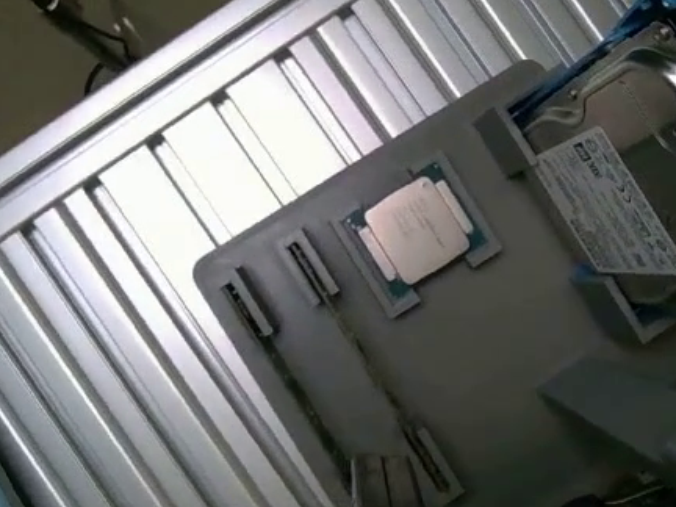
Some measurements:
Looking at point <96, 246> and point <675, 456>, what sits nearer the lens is point <675, 456>.
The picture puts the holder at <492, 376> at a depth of 0.310 m.
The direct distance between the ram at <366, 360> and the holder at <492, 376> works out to 0.063 m.
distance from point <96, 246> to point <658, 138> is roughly 0.260 m
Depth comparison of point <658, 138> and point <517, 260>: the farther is point <517, 260>.
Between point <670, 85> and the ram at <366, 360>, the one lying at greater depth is the ram at <366, 360>.
